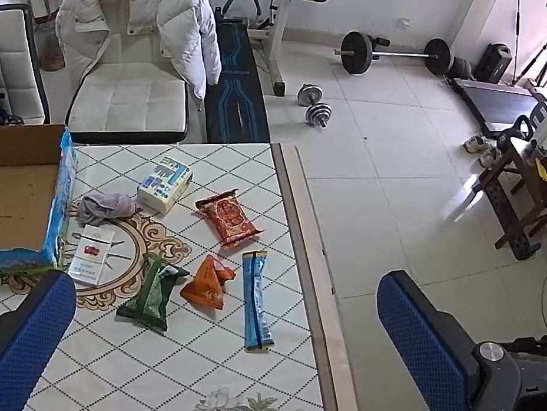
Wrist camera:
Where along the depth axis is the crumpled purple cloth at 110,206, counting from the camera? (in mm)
607

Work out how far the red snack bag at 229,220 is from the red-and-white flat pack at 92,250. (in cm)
24.4

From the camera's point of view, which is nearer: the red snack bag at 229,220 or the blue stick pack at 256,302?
blue stick pack

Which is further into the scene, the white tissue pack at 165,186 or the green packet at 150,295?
white tissue pack

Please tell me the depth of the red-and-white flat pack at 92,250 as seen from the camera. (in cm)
57.5

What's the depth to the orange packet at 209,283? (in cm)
53.0

